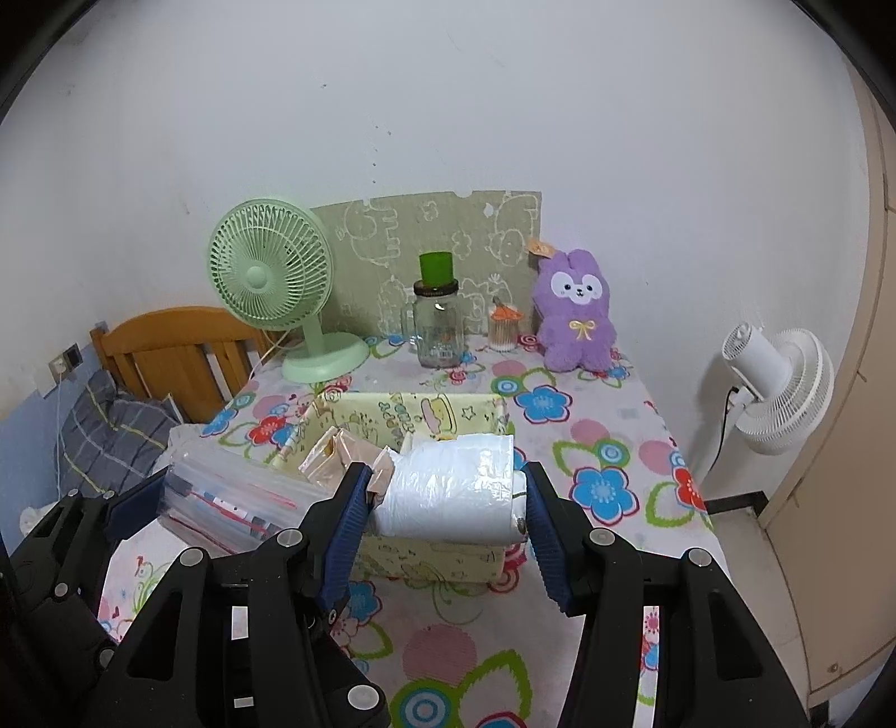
### For a product photo, which of the white plastic-bag roll or the purple plush would need the bigger light tent?
(1) the white plastic-bag roll
(2) the purple plush
(2) the purple plush

### Should the photographer's focus distance for the purple plush be set nearer or farther compared with that for the white plastic-bag roll?
(1) farther
(2) nearer
(1) farther

### In a top-to-bottom list of what's in the photo, would the purple plush be placed ahead of the white plastic-bag roll?
(1) no
(2) yes
(2) yes

### If a radar at the camera scanned the scene, which of the white plastic-bag roll or the purple plush would give the shorter echo delay?
(1) the purple plush
(2) the white plastic-bag roll
(2) the white plastic-bag roll

